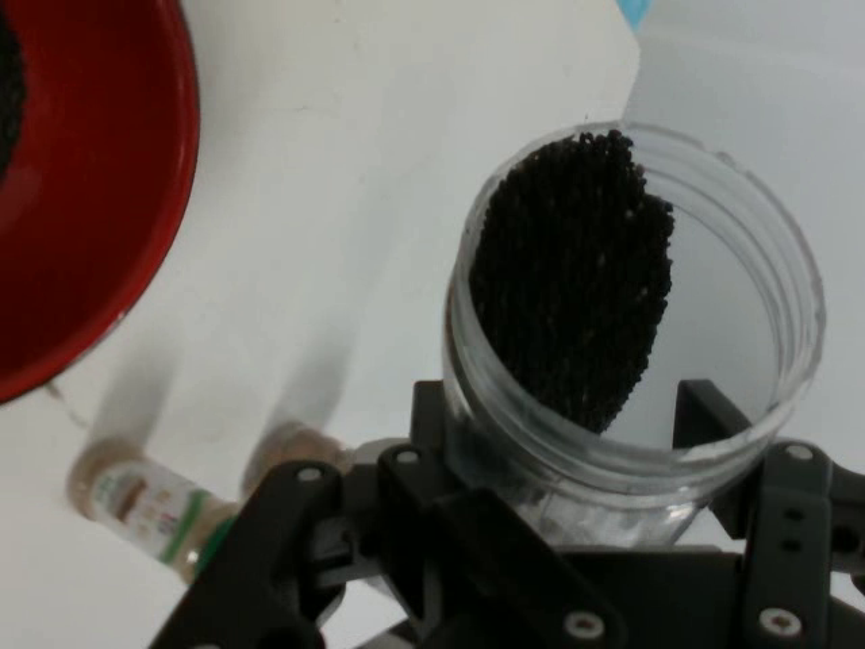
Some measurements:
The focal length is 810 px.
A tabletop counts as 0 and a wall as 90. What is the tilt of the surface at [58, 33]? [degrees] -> 61 degrees.
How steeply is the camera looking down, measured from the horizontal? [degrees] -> 26 degrees.
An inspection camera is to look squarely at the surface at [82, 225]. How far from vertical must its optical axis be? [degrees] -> 70 degrees.
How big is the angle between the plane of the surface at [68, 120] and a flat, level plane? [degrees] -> 59 degrees.
